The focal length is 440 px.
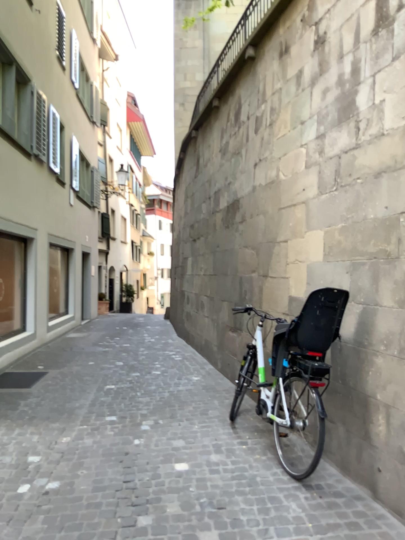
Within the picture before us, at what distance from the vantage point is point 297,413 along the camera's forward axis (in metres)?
3.29

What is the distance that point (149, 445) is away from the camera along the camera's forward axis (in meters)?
3.66

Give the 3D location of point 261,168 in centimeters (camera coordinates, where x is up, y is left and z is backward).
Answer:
(110, -64, -489)

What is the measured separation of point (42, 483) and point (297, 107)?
12.2 feet

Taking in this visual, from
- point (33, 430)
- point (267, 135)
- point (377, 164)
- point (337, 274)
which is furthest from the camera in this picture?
point (267, 135)

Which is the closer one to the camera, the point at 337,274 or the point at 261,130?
the point at 337,274

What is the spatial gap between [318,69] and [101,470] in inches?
143

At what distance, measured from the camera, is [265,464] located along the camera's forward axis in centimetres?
327

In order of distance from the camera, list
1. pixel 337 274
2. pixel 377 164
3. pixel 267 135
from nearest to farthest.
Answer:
pixel 377 164 < pixel 337 274 < pixel 267 135

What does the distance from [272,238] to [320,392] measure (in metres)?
1.77

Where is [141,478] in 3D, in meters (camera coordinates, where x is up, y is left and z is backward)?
(-1.47, 0.43, -3.10)

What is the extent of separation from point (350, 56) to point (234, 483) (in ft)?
10.3

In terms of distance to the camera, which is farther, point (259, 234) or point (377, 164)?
point (259, 234)

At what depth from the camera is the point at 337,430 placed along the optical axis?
3193 mm

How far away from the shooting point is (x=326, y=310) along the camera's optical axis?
9.82ft

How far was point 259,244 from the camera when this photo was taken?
4.84m

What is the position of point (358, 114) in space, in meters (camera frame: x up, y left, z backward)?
(1.09, -1.10, -3.13)

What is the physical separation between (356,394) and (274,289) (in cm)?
158

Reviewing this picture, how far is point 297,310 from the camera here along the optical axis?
3818 millimetres

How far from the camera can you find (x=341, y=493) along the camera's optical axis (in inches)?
111

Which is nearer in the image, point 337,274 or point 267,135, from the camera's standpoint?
point 337,274

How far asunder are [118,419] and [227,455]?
4.34 ft

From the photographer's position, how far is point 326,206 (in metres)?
3.49
